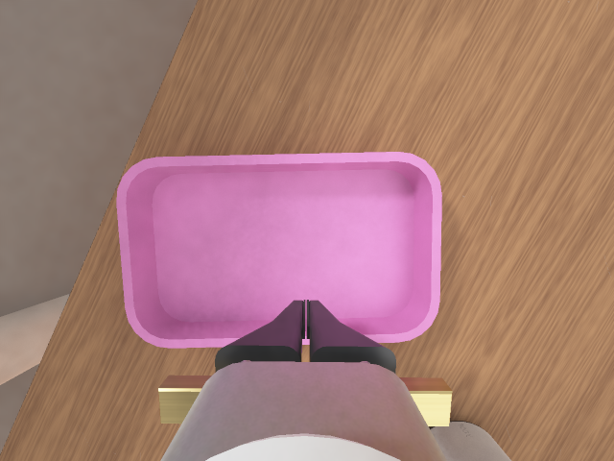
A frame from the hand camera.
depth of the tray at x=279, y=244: 7 inches
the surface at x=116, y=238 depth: 7 inches
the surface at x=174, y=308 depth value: 7 inches
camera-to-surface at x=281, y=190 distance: 7 inches
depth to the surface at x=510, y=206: 7 inches
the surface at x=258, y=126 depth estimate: 7 inches
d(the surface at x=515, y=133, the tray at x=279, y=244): 8 inches
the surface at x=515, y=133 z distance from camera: 7 inches
